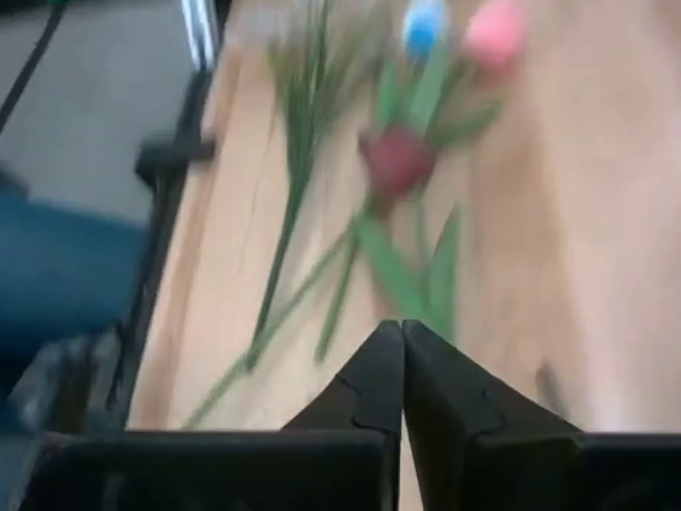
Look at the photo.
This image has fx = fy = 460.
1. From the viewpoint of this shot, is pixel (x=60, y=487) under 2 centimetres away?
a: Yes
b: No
b
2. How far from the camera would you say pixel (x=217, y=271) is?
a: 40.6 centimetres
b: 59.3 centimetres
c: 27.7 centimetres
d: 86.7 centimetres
c
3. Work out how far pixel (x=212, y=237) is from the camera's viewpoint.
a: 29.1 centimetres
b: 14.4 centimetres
a
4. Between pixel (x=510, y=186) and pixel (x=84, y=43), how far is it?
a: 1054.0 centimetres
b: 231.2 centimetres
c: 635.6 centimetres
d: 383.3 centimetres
b
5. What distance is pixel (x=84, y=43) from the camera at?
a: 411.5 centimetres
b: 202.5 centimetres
b
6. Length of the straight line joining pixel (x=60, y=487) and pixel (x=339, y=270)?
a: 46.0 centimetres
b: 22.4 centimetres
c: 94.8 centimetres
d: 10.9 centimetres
b
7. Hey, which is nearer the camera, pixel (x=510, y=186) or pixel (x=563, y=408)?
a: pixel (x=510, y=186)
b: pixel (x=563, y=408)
b
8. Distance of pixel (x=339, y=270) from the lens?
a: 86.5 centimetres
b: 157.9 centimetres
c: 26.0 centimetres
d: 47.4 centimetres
c
